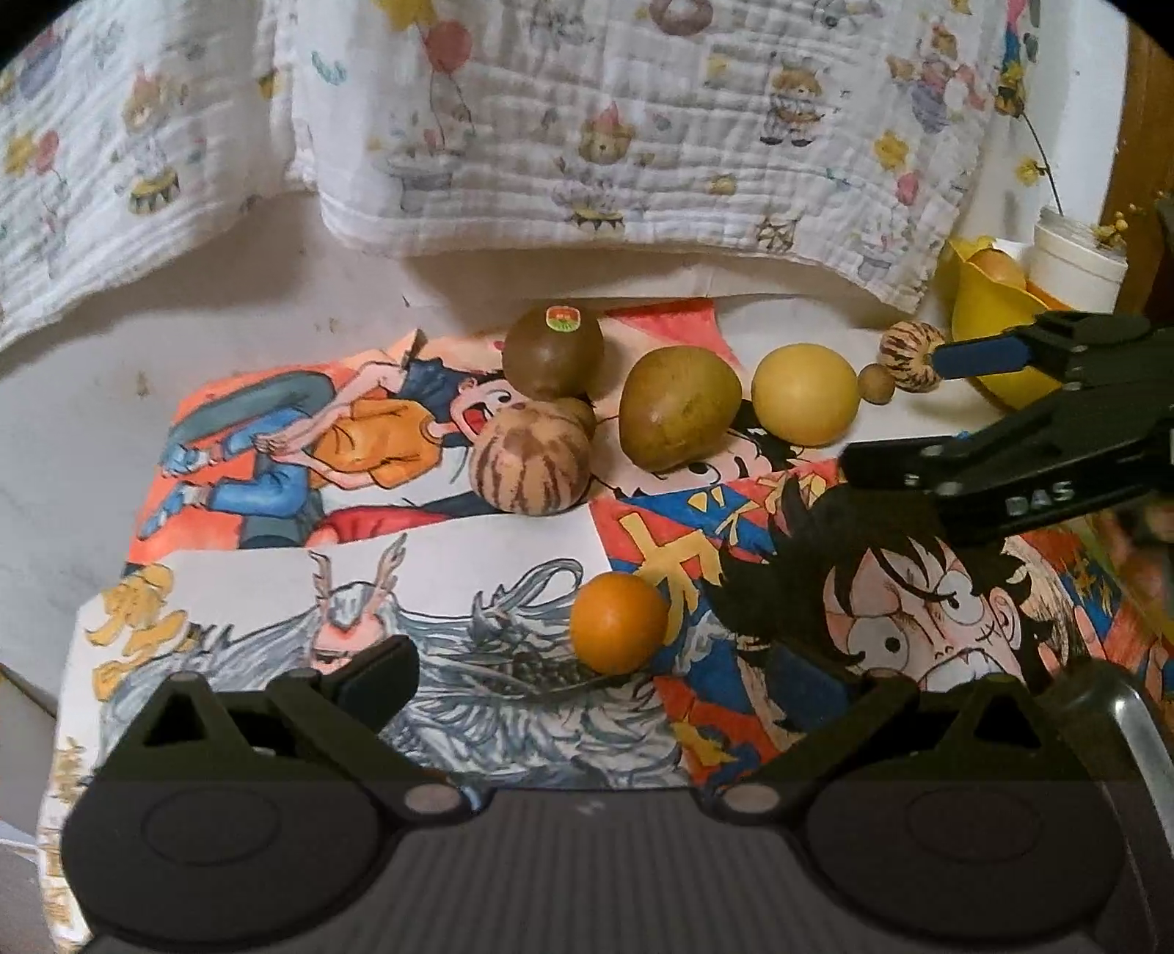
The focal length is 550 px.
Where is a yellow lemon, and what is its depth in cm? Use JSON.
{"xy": [804, 395], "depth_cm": 26.0}
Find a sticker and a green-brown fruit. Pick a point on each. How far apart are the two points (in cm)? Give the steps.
Sticker: pixel (563, 319), depth ≈ 27.6 cm
Green-brown fruit: pixel (679, 419), depth ≈ 23.8 cm
Difference in the image plane ≈ 8.1 cm
Depth difference = 27.6 - 23.8 = 3.8 cm
Distance = sqrt(difference in the image plane^2 + depth difference^2) = sqrt(8.1^2 + 3.8^2) = 8.9 cm
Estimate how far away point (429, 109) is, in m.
0.176
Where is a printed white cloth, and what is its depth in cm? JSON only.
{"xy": [588, 118], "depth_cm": 22.7}
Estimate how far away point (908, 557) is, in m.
0.226
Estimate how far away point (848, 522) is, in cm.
24.1
